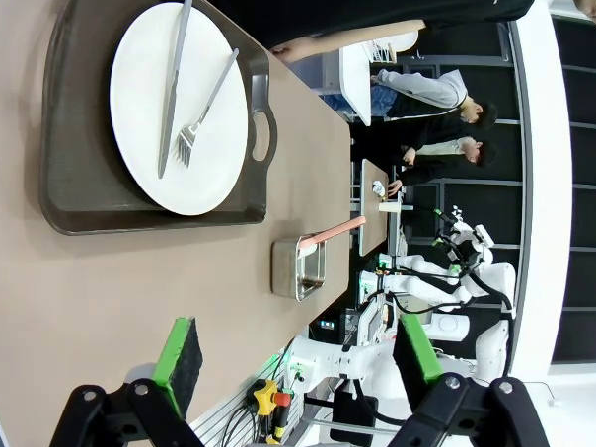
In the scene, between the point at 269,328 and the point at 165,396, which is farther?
the point at 269,328

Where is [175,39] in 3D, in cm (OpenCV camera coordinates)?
(-14.1, -21.2, 35.9)

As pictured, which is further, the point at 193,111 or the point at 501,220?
the point at 501,220

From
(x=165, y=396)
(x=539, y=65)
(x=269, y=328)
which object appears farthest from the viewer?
(x=539, y=65)

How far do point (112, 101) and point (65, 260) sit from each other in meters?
0.148

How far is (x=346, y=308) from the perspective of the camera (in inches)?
88.35

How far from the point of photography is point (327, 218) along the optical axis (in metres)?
0.990

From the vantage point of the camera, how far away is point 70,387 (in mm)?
261

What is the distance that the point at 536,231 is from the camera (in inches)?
152.13

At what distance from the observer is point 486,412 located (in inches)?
3.62

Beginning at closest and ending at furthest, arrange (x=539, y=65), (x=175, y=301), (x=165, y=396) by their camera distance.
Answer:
(x=165, y=396), (x=175, y=301), (x=539, y=65)

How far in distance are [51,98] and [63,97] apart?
1.7 cm

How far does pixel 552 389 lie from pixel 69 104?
18.091 feet

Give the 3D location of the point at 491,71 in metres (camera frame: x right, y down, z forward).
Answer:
(2.597, -2.031, 4.001)

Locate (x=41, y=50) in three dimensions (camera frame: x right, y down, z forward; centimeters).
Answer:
(-21.6, -14.7, 22.2)

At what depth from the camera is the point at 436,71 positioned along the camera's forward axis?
4.276m

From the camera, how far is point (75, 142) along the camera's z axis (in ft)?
0.889

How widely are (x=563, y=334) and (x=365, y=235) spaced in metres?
4.127

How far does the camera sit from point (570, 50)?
3.362 metres

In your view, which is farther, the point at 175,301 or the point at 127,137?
the point at 175,301

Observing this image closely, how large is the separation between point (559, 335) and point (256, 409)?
5058 millimetres

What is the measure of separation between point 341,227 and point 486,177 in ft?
14.288

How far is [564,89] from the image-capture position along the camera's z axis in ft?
11.363
